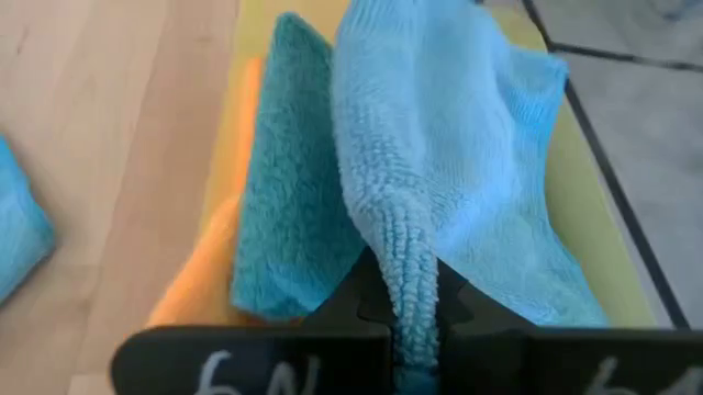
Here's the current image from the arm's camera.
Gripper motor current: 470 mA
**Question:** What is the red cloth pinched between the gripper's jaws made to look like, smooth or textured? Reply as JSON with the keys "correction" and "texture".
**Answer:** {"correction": "The cloth between the jaws is light blue, not red.", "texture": "textured"}

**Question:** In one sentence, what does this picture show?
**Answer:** A black gripper holds a light blue cloth above other colourful cloths, with a wood-look surface on one side and grey tiles on the other.

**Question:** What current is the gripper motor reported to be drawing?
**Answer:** The gripper motor is drawing 470 mA.

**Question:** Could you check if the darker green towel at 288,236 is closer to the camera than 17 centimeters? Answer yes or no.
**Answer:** yes

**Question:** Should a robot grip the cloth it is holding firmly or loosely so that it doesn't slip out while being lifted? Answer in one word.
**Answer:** Firmly

